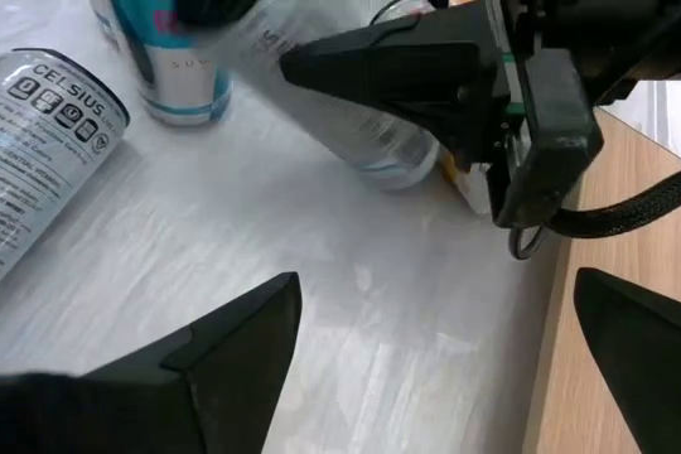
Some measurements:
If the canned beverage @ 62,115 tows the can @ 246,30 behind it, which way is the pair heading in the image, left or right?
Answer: Left.
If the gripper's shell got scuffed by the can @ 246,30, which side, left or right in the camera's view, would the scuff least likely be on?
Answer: Right.
